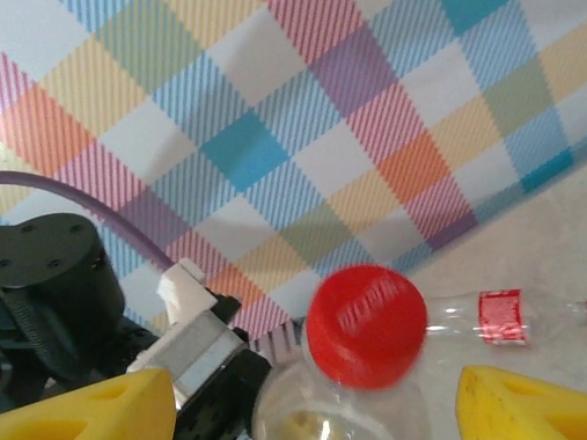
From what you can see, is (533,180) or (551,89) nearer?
(551,89)

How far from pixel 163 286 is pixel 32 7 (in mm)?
422

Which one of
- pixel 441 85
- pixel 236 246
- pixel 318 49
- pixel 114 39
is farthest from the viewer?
pixel 236 246

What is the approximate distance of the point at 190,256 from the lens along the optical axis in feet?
2.24

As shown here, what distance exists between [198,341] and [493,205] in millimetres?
645

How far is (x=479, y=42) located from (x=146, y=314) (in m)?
0.61

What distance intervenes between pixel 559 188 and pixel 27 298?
0.66 meters

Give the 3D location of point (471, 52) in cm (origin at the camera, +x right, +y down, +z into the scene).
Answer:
(23.2, -21.8, 58.2)

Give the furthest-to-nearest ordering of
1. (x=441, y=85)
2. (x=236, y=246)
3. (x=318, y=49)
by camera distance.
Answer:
1. (x=236, y=246)
2. (x=441, y=85)
3. (x=318, y=49)

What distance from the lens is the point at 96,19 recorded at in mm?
498

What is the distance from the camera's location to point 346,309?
108mm

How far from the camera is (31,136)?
21.78 inches

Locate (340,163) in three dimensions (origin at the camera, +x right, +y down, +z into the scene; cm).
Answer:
(6.7, -7.9, 63.8)

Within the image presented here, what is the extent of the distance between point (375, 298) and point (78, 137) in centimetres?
54.8

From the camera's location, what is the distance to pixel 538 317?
486 millimetres

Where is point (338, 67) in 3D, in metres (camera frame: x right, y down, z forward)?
(0.057, -0.190, 0.565)

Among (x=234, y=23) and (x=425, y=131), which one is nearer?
(x=234, y=23)

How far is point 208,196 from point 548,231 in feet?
1.52

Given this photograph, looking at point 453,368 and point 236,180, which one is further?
point 236,180

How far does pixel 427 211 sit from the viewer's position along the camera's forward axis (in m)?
0.71

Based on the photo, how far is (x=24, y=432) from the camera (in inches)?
2.77

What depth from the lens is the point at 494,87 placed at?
61.4 cm

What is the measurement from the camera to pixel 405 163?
2.152ft
